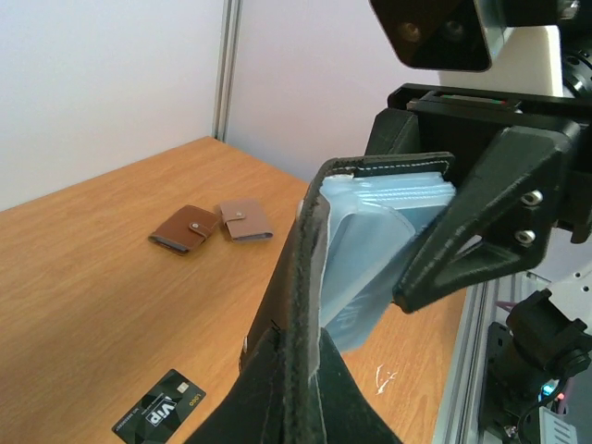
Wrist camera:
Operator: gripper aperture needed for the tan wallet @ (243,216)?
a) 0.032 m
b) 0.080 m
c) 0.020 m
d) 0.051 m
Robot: b) 0.080 m
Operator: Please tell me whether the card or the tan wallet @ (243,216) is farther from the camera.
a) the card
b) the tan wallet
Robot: b) the tan wallet
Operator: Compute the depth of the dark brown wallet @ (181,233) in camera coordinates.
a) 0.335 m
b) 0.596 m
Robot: b) 0.596 m
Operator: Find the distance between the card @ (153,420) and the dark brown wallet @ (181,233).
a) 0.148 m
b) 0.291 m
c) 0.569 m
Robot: b) 0.291 m
